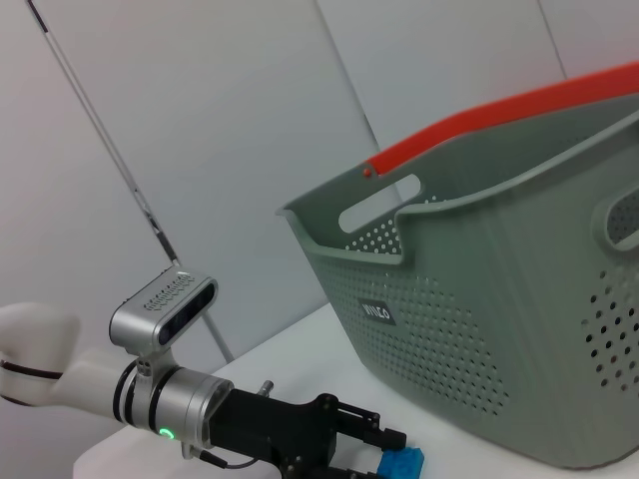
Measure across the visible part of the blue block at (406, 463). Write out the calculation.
Real size ≈ 3.3 cm
Opposite edges: (379, 463), (422, 463)
Size in the image = 422 - 379 = 43 px
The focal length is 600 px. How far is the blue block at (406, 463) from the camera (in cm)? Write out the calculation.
Distance = focal length × real size / size in the image = 600 × 3.3 / 43 = 46.0 cm
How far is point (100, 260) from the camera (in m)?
0.827
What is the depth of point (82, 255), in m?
0.819
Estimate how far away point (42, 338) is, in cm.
50.4
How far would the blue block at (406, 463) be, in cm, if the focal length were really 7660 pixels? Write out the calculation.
Distance = focal length × real size / size in the image = 7660 × 3.3 / 43 = 587.9 cm
